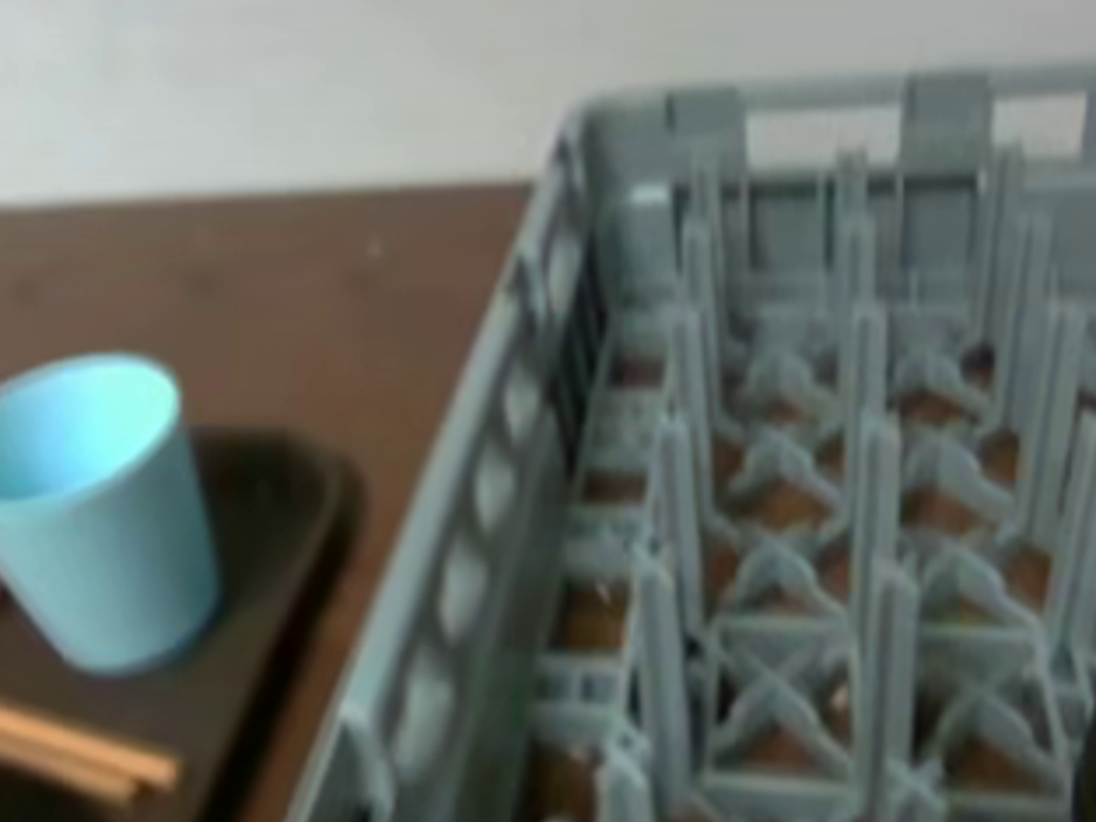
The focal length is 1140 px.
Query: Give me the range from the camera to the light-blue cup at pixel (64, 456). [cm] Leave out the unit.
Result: 38.2
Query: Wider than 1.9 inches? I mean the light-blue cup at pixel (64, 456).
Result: yep
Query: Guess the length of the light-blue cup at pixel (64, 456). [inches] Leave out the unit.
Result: 4.1
